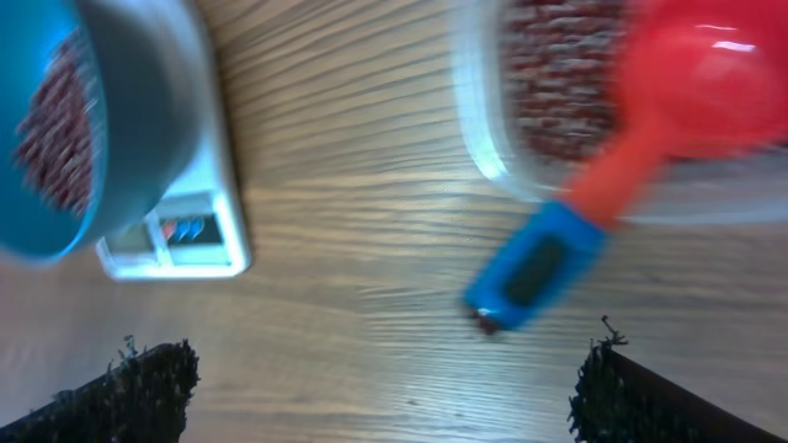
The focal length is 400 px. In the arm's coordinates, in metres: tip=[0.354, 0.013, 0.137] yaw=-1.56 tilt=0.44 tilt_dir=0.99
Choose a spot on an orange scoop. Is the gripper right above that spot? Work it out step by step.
Orange scoop: at (702, 71)
Spot straight below the gripper: (485, 237)
Offset right in the picture ≈ 0.080 m
Offset up in the picture ≈ 0.078 m
Picture right, in the arm's axes = (cos(yaw), sin(yaw)) = (cos(-1.56), sin(-1.56)) = (0.011, -1.000)
Picture up, in the arm's axes = (-sin(yaw), cos(yaw)) = (1.000, 0.011)
Move = offset right · picture right + offset up · picture up = 0.080 · (0.011, -1.000) + 0.078 · (1.000, 0.011) = (0.079, -0.079) m
Goal = tip + move = (0.354, 0.013) + (0.079, -0.079) = (0.433, -0.066) m
Distance to move = √(0.079² + (-0.079)²) = 0.112 m
Lined up (within 0.02 m)? 0.112 ≥ 0.02, so no
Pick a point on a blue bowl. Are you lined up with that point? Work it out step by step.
Blue bowl: at (140, 129)
Spot straight below the gripper: (485, 237)
Offset right in the picture ≈ -0.180 m
Offset up in the picture ≈ 0.058 m
Picture right, in the arm's axes = (cos(yaw), sin(yaw)) = (cos(-1.56), sin(-1.56)) = (0.011, -1.000)
Picture up, in the arm's axes = (-sin(yaw), cos(yaw)) = (1.000, 0.011)
Move = offset right · picture right + offset up · picture up = -0.180 · (0.011, -1.000) + 0.058 · (1.000, 0.011) = (0.056, 0.181) m
Goal = tip + move = (0.354, 0.013) + (0.056, 0.181) = (0.410, 0.194) m
Distance to move = √(0.056² + 0.181²) = 0.189 m
Lined up (within 0.02 m)? 0.189 ≥ 0.02, so no
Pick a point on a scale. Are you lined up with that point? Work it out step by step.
Scale: at (187, 244)
Spot straight below the gripper: (485, 237)
Offset right in the picture ≈ -0.216 m
Offset up in the picture ≈ -0.024 m
Picture right, in the arm's axes = (cos(yaw), sin(yaw)) = (cos(-1.56), sin(-1.56)) = (0.011, -1.000)
Picture up, in the arm's axes = (-sin(yaw), cos(yaw)) = (1.000, 0.011)
Move = offset right · picture right + offset up · picture up = -0.216 · (0.011, -1.000) + (-0.024) · (1.000, 0.011) = (-0.026, 0.216) m
Goal = tip + move = (0.354, 0.013) + (-0.026, 0.216) = (0.328, 0.229) m
Distance to move = √((-0.026)² + 0.216²) = 0.218 m
Lined up (within 0.02 m)? 0.218 ≥ 0.02, so no
